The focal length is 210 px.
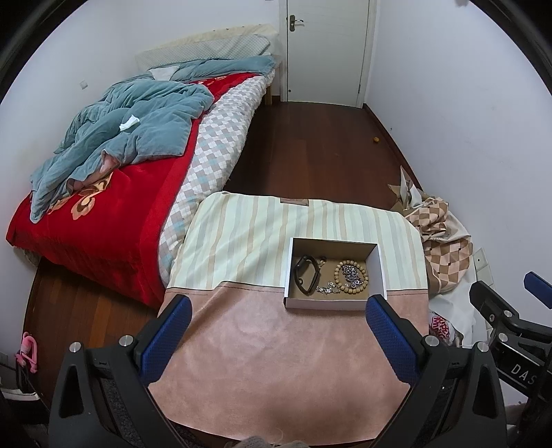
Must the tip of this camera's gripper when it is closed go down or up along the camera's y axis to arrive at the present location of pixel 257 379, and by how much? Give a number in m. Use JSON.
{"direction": "down", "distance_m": 0.223}

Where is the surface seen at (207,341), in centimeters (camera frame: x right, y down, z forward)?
(-13.1, 20.4, 34.7)

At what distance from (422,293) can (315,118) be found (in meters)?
1.836

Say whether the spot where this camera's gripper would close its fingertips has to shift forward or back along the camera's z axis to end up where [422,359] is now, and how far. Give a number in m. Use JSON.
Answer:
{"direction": "back", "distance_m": 0.073}

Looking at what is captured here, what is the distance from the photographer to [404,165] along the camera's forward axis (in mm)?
1298

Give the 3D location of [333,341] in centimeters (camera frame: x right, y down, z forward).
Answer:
(10.5, 20.1, 34.8)

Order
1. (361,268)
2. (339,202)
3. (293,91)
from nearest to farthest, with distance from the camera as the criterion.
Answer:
(361,268) < (339,202) < (293,91)

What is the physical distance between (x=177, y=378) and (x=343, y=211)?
1.756 feet

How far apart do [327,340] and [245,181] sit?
106.6 cm

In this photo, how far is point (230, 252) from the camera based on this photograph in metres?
0.453

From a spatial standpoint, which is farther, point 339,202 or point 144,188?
point 339,202

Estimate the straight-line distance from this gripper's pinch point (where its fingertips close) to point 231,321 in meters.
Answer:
0.289

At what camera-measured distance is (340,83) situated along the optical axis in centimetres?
175.9

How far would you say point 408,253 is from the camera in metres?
0.445

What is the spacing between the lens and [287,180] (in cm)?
124.5

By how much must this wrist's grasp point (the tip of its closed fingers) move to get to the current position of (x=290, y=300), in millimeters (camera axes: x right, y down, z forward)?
(22, 76, 209)

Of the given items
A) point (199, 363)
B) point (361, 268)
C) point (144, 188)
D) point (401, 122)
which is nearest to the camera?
point (199, 363)

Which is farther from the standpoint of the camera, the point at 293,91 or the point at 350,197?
the point at 293,91

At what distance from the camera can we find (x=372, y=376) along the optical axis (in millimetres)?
301

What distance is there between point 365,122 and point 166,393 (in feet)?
7.554

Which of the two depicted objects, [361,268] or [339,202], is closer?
[361,268]

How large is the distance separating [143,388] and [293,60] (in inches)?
93.40

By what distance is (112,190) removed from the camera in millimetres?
516

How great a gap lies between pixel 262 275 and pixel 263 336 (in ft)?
0.408

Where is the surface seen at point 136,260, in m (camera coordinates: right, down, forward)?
(-0.345, 0.064, 0.431)

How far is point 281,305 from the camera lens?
39.2cm

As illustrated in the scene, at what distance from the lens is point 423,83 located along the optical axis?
83.7cm
